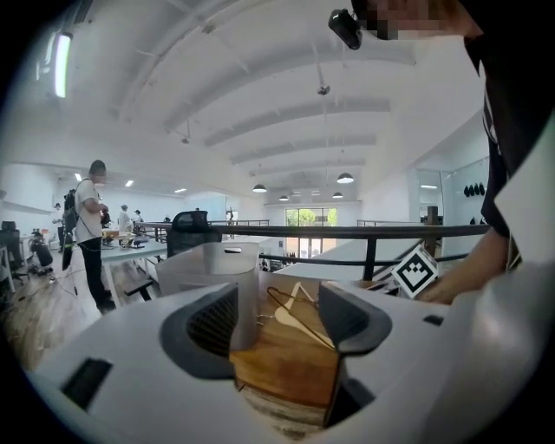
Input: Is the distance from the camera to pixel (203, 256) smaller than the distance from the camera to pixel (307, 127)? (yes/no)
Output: Yes.
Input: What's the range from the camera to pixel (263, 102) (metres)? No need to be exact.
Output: 2.4
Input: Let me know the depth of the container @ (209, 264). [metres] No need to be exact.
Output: 0.5
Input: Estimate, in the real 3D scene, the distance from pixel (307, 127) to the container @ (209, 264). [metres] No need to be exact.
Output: 4.1
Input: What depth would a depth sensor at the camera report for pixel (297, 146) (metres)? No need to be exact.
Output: 4.1
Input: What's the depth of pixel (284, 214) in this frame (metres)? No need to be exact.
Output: 5.9
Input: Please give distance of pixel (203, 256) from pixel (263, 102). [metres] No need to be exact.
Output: 3.4
